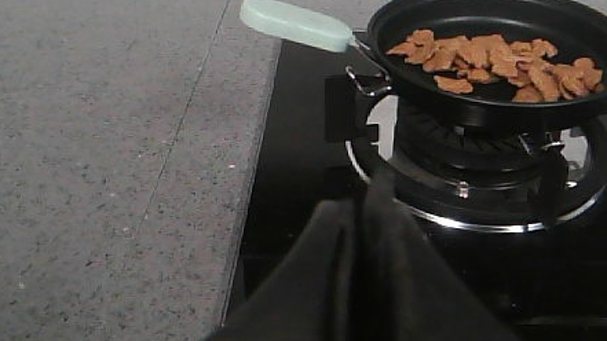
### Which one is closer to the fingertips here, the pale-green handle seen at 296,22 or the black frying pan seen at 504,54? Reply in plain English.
Of the two candidates, the pale-green handle seen at 296,22 and the black frying pan seen at 504,54, the one nearest the TCP is the pale-green handle.

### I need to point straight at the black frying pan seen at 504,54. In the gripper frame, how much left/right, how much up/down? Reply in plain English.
In the gripper's own frame, pointing the fingers straight at the black frying pan seen at 504,54 calls for a shift of 3.6 inches to the right and 2.1 inches down.

